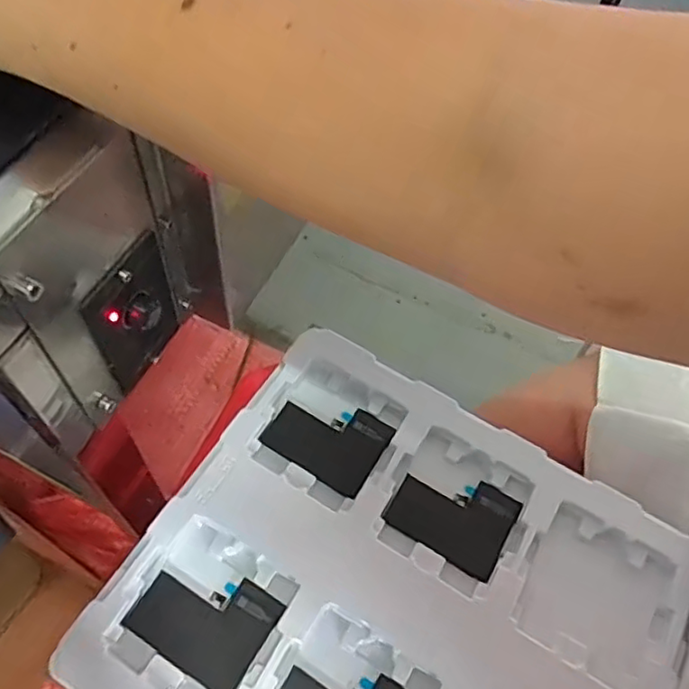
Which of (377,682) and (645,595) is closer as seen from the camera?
(377,682)

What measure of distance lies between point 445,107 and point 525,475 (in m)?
0.318

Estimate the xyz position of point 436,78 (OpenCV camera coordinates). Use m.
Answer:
(0.025, -0.074, 0.173)

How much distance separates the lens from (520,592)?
396 millimetres

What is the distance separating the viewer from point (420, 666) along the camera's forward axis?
0.371 meters

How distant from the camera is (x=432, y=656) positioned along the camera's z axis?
37.3 centimetres

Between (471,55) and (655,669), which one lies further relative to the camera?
(655,669)

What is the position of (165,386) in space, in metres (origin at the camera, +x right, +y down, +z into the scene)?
(-0.278, 0.065, 0.971)

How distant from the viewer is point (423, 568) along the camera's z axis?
0.397 metres

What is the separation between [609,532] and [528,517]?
5.5 centimetres

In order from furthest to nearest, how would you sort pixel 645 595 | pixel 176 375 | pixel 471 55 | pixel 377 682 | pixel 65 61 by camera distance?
1. pixel 176 375
2. pixel 645 595
3. pixel 377 682
4. pixel 65 61
5. pixel 471 55

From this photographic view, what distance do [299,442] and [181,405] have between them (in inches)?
23.41

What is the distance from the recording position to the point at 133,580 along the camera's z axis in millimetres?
380

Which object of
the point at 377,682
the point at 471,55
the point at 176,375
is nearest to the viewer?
the point at 471,55

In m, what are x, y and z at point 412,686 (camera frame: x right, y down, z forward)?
(0.040, 0.201, 0.366)

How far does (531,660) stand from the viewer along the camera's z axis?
37.3 cm

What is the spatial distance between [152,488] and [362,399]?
196 mm

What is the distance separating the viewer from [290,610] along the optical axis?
38.0cm

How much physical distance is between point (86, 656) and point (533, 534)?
0.281 metres

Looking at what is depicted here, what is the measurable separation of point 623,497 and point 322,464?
0.207 metres

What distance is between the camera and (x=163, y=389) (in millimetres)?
970

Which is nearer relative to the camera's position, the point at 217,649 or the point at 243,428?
the point at 217,649

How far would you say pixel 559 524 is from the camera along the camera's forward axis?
16.74 inches
